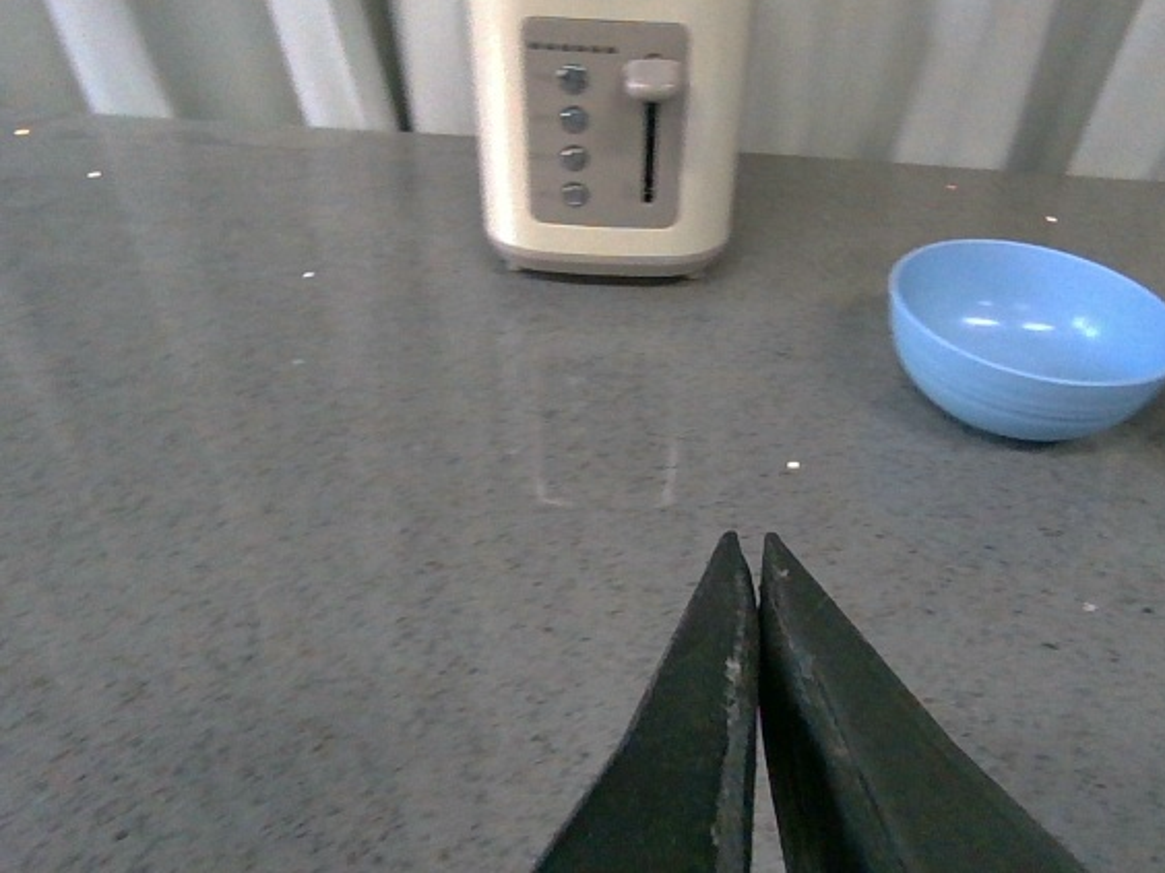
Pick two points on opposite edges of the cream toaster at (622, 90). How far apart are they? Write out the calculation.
Physical size ≈ 14.0 cm
Edges: (476, 90), (740, 90)
Apparent size = 740 - 476 = 264 px
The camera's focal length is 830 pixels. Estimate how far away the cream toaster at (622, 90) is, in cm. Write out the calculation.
Distance = focal length · physical size / apparent size = 830 · 14.0 / 264 = 44.0 cm
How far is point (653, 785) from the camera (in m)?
0.062
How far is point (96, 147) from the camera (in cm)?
66.4
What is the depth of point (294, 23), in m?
0.669
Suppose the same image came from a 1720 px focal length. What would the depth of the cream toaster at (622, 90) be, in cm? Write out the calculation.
Distance = focal length · physical size / apparent size = 1720 · 14.0 / 264 = 91.2 cm
